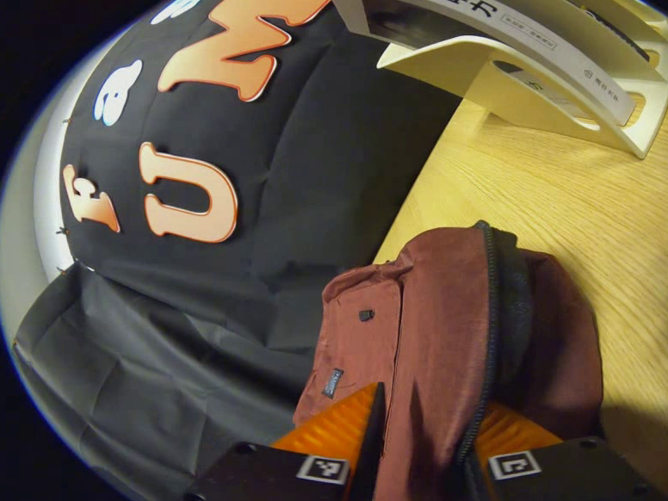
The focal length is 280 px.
Operator: Need depth of the spot at pixel (276, 275) from the camera. Use a full sentence.
Robot: From the lens, the spot at pixel (276, 275) is about 71.5 cm away.
Operator: Need depth of the spot at pixel (589, 257) from the camera. Use a full sentence.
Robot: From the lens, the spot at pixel (589, 257) is about 11.6 cm away.
Operator: Need depth of the spot at pixel (440, 176) from the camera. Use a full sentence.
Robot: From the lens, the spot at pixel (440, 176) is about 42.9 cm away.
Operator: Need depth of the spot at pixel (264, 344) from the camera. Use a full sentence.
Robot: From the lens, the spot at pixel (264, 344) is about 70.6 cm away.
Operator: Need depth of the spot at pixel (376, 410) from the camera. Use a full sentence.
Robot: From the lens, the spot at pixel (376, 410) is about 10.4 cm away.
Operator: Need depth of the spot at pixel (609, 132) from the camera. Use a full sentence.
Robot: From the lens, the spot at pixel (609, 132) is about 8.5 cm away.
